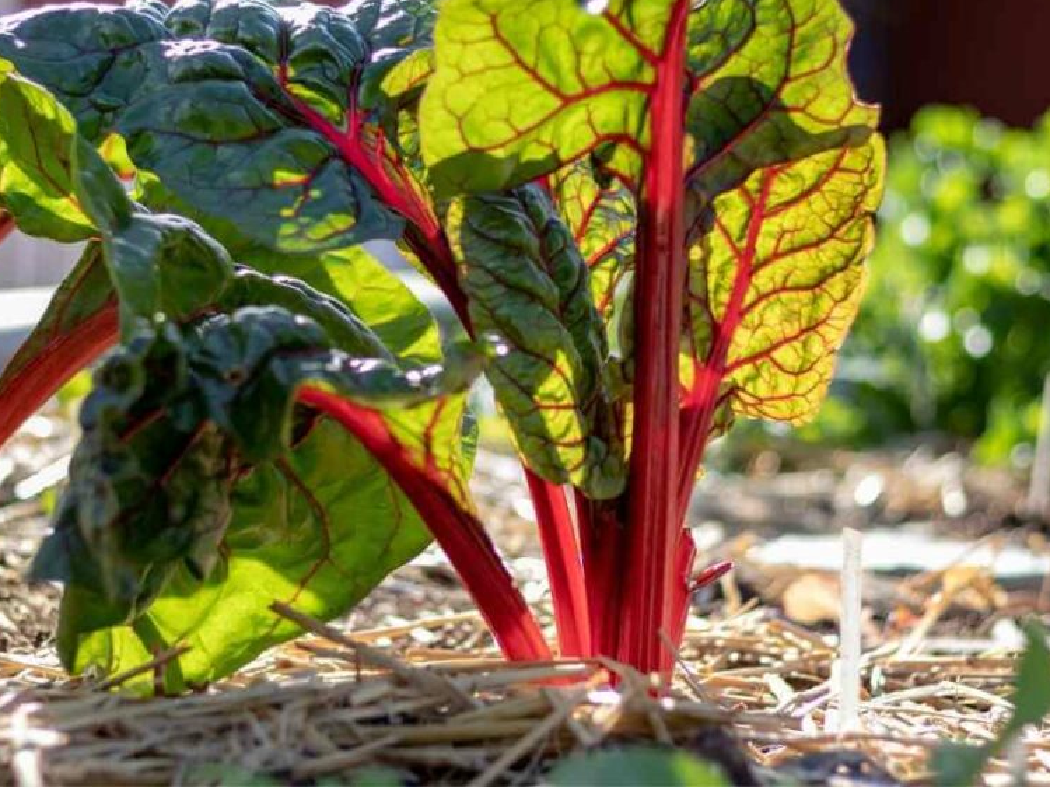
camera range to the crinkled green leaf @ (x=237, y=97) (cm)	116.5
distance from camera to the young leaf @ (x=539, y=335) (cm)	115.8
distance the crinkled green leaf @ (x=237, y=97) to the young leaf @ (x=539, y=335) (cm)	16.0
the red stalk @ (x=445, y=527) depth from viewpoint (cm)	119.5
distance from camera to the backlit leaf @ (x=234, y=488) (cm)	115.1
